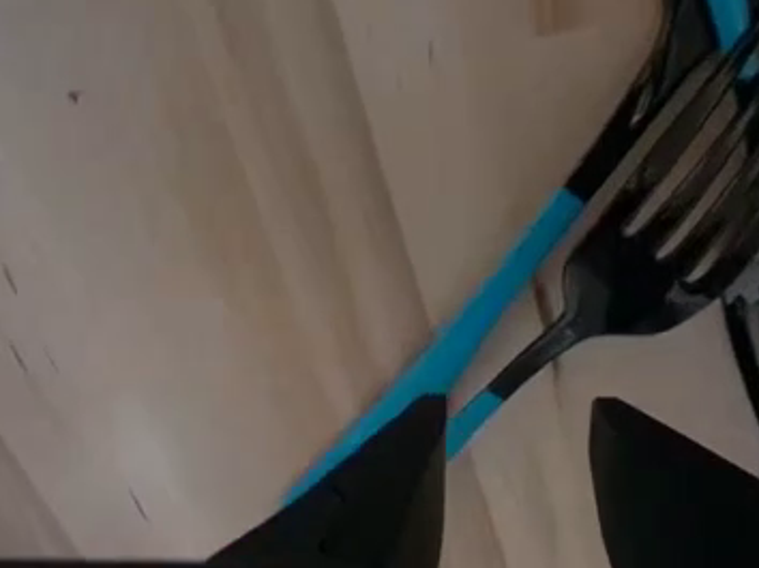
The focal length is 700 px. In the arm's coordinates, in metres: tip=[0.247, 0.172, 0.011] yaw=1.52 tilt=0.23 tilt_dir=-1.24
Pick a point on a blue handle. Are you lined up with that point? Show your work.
Blue handle: pixel (432, 374)
Spot straight below the gripper: (547, 371)
Error right in the picture: about -0.022 m
Error up in the picture: about -0.003 m
Picture right, in the arm's axes = (cos(yaw), sin(yaw)) = (cos(1.52), sin(1.52)) = (0.051, 0.999)
Picture up, in the arm's axes = (-sin(yaw), cos(yaw)) = (-0.999, 0.051)
Move = error right * picture right + error up * picture up = -0.022 * (0.051, 0.999) + (-0.003) * (-0.999, 0.051) = (0.002, -0.022) m
Target = tip + move = (0.247, 0.172) + (0.002, -0.022) = (0.249, 0.150) m
Length of the move = sqrt(0.002^2 + (-0.022)^2) = 0.022 m
Lined up (within 0.02 m)? 0.022 >= 0.02, so no
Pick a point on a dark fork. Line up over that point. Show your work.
Dark fork: pixel (646, 273)
Spot straight below the gripper: (547, 371)
Error right in the picture: about 0.016 m
Error up in the picture: about 0.025 m
Picture right, in the arm's axes = (cos(yaw), sin(yaw)) = (cos(1.52), sin(1.52)) = (0.051, 0.999)
Picture up, in the arm's axes = (-sin(yaw), cos(yaw)) = (-0.999, 0.051)
Move = error right * picture right + error up * picture up = 0.016 * (0.051, 0.999) + 0.025 * (-0.999, 0.051) = (-0.024, 0.017) m
Target = tip + move = (0.247, 0.172) + (-0.024, 0.017) = (0.223, 0.189) m
Length of the move = sqrt((-0.024)^2 + 0.017^2) = 0.029 m
Lined up to begin with (within 0.02 m)? 0.029 >= 0.02, so no
